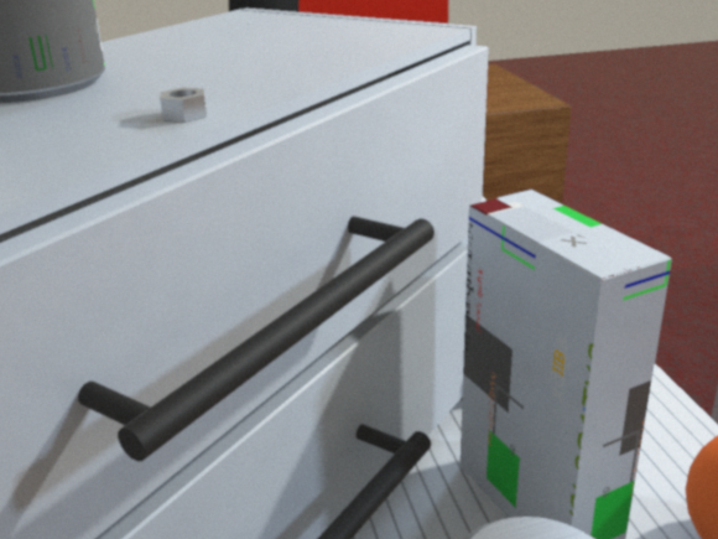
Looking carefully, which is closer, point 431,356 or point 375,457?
point 375,457

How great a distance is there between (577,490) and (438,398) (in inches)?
4.97

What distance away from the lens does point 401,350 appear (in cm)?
42.1

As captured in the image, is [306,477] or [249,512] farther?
[306,477]

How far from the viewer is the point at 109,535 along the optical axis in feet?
0.896

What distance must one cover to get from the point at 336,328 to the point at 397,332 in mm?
62

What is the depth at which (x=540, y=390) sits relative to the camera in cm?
37.3

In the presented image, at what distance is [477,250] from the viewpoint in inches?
15.45

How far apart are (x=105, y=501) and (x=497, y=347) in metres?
0.208

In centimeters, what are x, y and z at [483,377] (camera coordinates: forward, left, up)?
(41.6, -6.5, -5.6)

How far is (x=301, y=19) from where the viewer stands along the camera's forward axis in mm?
475

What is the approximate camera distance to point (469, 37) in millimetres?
431

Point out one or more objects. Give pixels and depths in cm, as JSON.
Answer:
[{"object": "nut", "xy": [183, 104], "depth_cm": 28.5}, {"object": "box", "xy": [557, 362], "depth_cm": 35.5}]

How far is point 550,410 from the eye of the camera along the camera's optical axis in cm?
36.9

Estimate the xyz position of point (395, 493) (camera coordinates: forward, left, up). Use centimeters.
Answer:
(44.6, -2.0, -12.5)

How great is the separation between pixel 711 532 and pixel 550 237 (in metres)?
0.160

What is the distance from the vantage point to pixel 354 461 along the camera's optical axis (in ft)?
1.327

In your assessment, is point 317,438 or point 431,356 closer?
point 317,438
